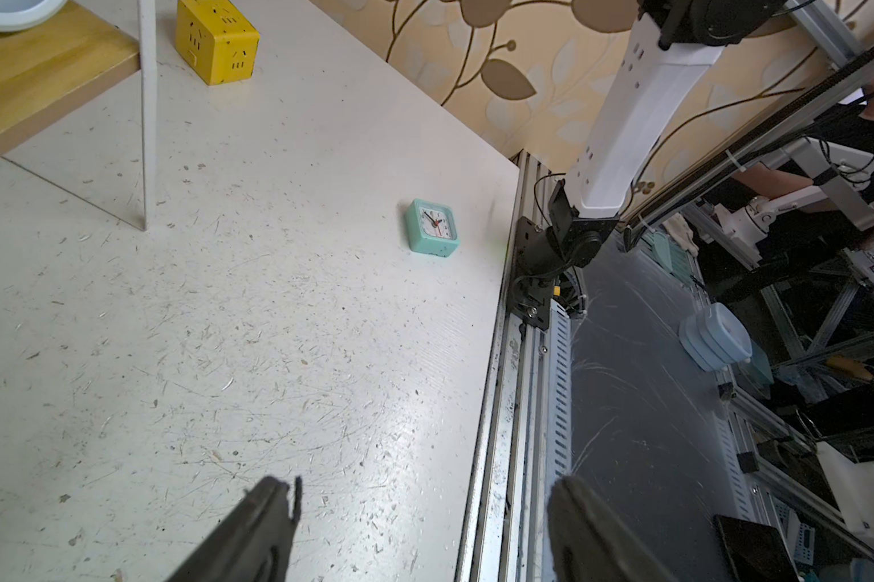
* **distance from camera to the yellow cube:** 399 millimeters
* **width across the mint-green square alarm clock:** 68 millimeters
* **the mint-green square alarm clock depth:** 482 millimeters
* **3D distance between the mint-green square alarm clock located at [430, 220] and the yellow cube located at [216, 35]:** 294 millimeters
